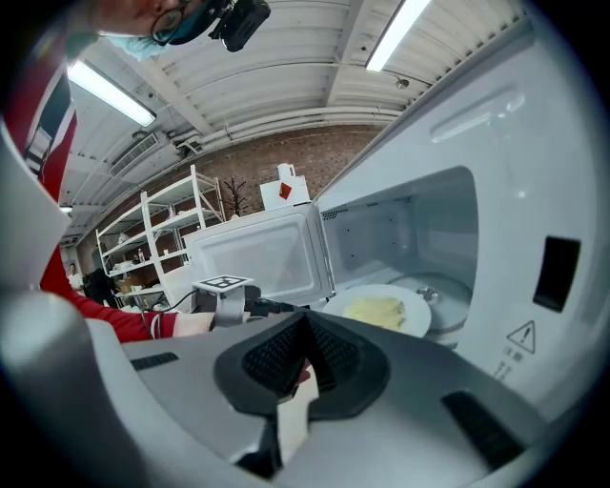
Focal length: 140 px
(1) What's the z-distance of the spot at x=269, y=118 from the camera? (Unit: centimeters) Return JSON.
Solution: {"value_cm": 148.9}
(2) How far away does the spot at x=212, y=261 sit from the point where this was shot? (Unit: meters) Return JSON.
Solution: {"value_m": 0.314}
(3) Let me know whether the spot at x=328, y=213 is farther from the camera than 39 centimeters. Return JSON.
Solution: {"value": false}
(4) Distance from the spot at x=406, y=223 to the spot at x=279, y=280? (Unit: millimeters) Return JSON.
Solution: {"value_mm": 355}
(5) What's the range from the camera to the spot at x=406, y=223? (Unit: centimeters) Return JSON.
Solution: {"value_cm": 33.2}
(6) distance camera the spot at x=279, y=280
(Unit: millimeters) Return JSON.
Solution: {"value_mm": 334}
